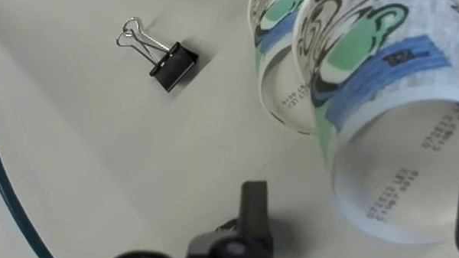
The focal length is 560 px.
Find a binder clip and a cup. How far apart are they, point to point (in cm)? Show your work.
Binder clip: at (170, 67), depth ≈ 40.7 cm
Cup: at (415, 134), depth ≈ 18.1 cm
Offset across the image ≈ 12.8 cm
Depth offset = 40.7 − 18.1 = 22.6 cm
Straight-line distance = √(offset across the image² + depth offset²) = √(12.8² + 22.6²) = 26.0 cm
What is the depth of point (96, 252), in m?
0.530
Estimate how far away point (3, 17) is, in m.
0.403
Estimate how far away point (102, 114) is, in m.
0.445
